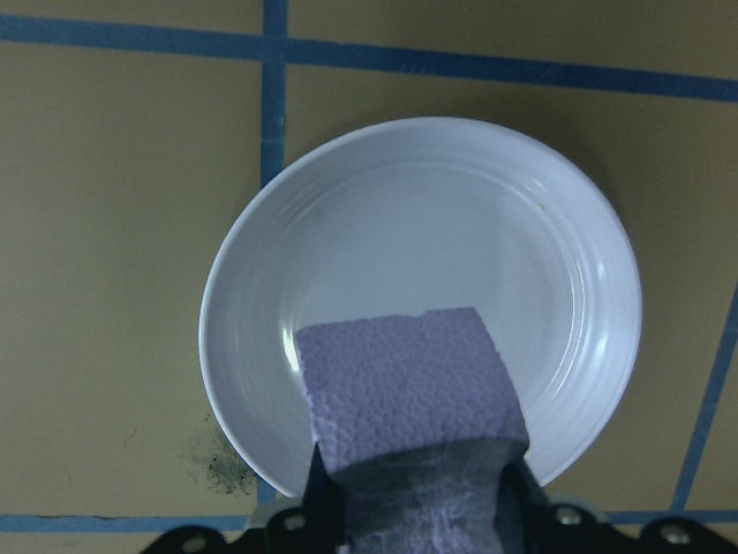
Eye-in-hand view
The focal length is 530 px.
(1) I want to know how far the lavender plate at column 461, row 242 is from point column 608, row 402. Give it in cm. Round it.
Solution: I'd say 11 centimeters.
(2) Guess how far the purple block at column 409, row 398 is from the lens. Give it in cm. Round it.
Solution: About 14 centimeters.
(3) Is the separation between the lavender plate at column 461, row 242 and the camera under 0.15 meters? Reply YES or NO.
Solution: NO
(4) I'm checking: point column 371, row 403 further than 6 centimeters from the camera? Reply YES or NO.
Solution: YES
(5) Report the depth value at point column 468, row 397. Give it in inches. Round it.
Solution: Roughly 6 inches from the viewpoint.
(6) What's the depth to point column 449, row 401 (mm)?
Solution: Estimated at 139 millimeters.
